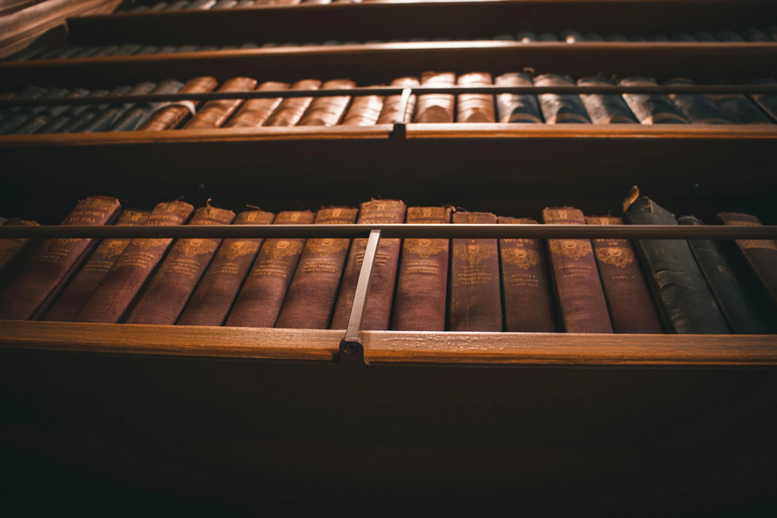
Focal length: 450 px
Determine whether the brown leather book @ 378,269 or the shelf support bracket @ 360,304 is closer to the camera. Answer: the shelf support bracket
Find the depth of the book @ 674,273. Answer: 62.8 centimeters
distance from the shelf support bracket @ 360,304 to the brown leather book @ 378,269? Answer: 17.6 centimeters
